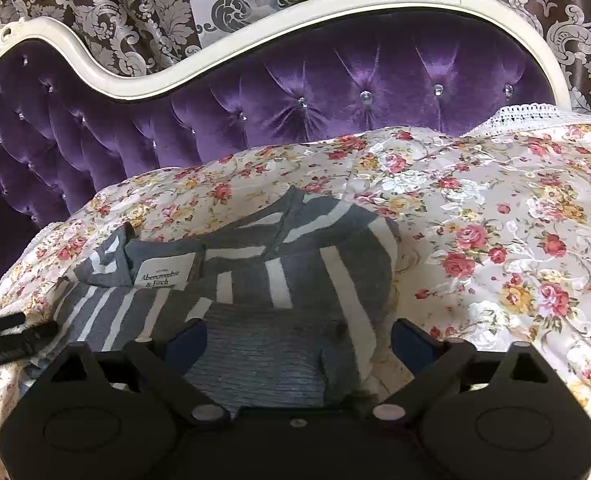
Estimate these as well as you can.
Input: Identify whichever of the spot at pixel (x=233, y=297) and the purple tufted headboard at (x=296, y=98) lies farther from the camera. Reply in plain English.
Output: Between the spot at pixel (x=233, y=297) and the purple tufted headboard at (x=296, y=98), the greater distance from the camera belongs to the purple tufted headboard at (x=296, y=98).
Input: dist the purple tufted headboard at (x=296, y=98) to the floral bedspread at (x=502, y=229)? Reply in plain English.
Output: The purple tufted headboard at (x=296, y=98) and the floral bedspread at (x=502, y=229) sit about 30.7 cm from each other.
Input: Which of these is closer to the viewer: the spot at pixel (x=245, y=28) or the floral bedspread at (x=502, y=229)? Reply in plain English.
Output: Looking at the spot at pixel (x=245, y=28) and the floral bedspread at (x=502, y=229), the camera sits closer to the floral bedspread at (x=502, y=229).
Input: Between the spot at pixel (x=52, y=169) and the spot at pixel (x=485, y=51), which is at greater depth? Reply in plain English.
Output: Given the spot at pixel (x=52, y=169) and the spot at pixel (x=485, y=51), the farther one from the lens is the spot at pixel (x=52, y=169).
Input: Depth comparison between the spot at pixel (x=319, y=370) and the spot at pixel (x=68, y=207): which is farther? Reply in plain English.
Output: Of the spot at pixel (x=319, y=370) and the spot at pixel (x=68, y=207), the more distant from the viewpoint is the spot at pixel (x=68, y=207).
